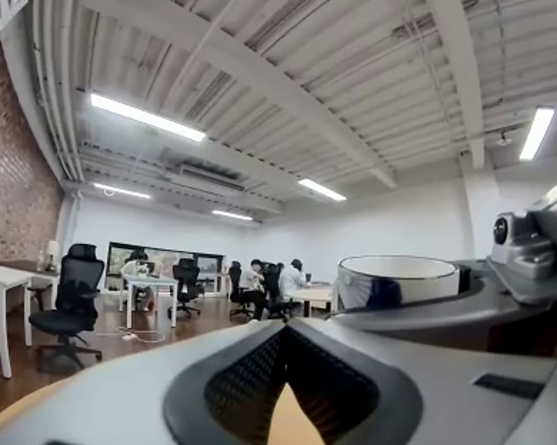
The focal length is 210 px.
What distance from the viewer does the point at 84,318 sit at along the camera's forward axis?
1.35m

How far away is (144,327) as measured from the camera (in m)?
2.51

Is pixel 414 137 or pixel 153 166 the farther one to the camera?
pixel 153 166

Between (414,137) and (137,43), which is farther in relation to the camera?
(414,137)

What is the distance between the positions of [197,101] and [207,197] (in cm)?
269.2

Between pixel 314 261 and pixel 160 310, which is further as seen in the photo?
pixel 314 261

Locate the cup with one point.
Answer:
[397, 278]

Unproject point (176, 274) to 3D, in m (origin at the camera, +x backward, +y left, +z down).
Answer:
(-3.359, 1.703, 0.882)

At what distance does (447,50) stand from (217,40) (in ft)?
5.95

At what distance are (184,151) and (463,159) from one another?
14.305ft

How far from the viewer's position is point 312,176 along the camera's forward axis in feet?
13.24

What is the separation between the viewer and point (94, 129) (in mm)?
2412

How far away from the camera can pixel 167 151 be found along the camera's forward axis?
124.25 inches

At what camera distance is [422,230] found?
131.35 inches

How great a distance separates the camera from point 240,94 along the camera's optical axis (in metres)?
2.06

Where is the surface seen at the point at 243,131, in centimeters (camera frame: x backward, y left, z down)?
(-271.3, 46.4, -121.0)

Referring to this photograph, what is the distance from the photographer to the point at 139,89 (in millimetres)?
1853

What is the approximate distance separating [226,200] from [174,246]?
1473mm
